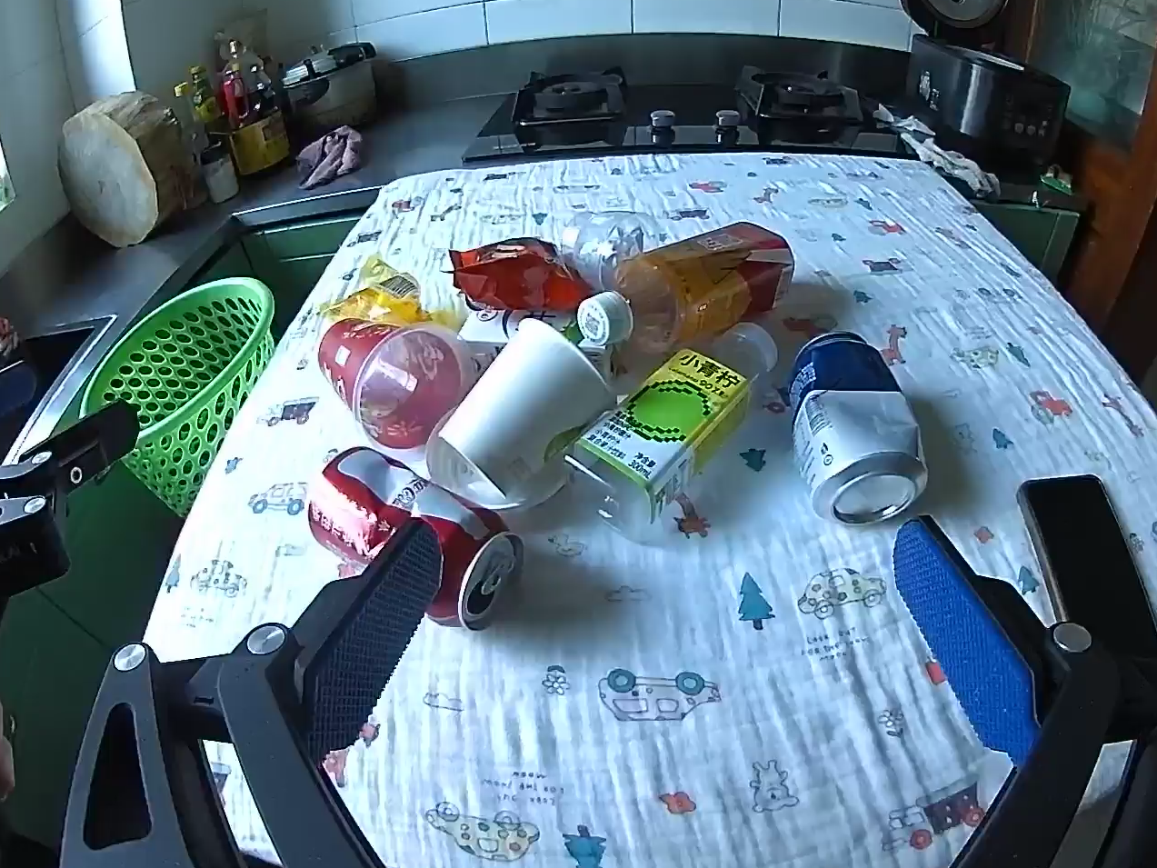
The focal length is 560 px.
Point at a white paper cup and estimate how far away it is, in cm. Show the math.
Position in the image: (535, 400)
Edge pixels: (472, 388), (560, 456)
Size in pixels = sqrt((560 - 472)^2 + (456 - 388)^2) = 111 px
Real size ≈ 6.1 cm
Distance from the camera = focal length * real size / size in pixels = 560 * 6.1 / 111 = 30.8 cm
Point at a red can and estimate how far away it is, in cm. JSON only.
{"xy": [369, 494], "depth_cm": 24.4}
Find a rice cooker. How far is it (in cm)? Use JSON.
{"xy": [328, 88], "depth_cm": 88.0}
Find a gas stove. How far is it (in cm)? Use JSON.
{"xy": [585, 113], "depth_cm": 91.2}
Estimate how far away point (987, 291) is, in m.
0.478
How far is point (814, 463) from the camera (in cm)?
28.4
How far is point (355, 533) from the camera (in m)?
0.232
